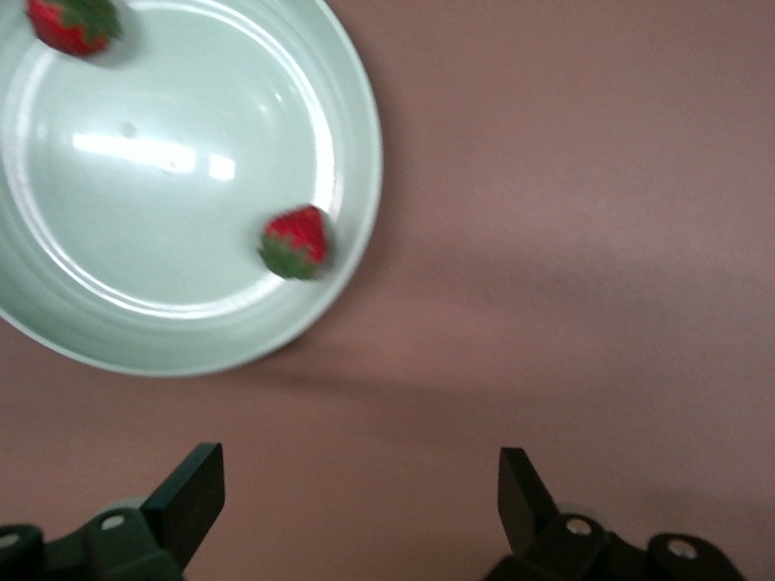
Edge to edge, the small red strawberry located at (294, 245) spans 29 millimeters.
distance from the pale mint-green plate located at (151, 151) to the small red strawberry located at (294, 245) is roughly 86 millimeters
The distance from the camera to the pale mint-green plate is 223 millimeters.
